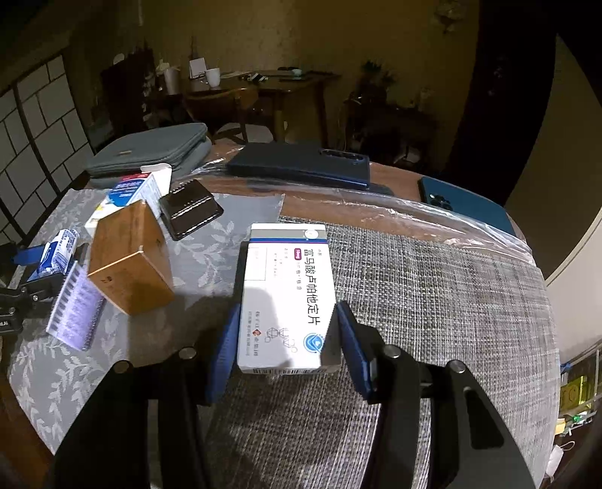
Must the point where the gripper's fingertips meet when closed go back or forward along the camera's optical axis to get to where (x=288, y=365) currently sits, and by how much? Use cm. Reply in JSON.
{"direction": "back", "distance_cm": 3.5}

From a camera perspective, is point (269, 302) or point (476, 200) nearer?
point (269, 302)

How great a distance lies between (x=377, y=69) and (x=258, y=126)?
2.840ft

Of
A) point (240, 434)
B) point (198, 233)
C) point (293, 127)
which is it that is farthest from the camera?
point (293, 127)

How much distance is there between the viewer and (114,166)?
0.23 metres

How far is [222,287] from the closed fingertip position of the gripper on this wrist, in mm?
60

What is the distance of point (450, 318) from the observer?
0.449 ft

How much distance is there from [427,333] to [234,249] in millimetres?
159

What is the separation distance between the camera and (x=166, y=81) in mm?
1557

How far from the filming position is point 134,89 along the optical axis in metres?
1.68

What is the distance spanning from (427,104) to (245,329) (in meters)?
1.64

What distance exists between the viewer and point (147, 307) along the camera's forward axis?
0.14m

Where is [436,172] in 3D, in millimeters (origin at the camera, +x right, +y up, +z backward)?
(1059, 588, -1353)

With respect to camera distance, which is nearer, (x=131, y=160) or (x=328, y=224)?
(x=328, y=224)

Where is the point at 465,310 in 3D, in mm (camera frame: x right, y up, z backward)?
(139, -45, -140)

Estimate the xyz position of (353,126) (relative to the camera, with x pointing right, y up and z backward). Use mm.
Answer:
(405, 815, -1284)

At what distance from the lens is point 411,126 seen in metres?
1.09

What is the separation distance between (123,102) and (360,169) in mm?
3189

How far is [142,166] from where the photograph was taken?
8.42 inches

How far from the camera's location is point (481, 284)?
0.15 m

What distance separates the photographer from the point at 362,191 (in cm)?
21.4

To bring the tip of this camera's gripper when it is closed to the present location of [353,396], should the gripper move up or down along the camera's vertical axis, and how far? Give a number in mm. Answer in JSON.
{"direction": "down", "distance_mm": 47}

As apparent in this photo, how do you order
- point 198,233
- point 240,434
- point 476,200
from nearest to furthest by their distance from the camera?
point 240,434 < point 198,233 < point 476,200

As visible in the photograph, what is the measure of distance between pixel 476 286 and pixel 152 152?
1.227 ft

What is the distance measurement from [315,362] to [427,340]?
9.0 centimetres

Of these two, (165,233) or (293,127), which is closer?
(165,233)

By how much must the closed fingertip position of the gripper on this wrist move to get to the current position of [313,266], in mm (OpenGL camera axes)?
(12, 29, -2)
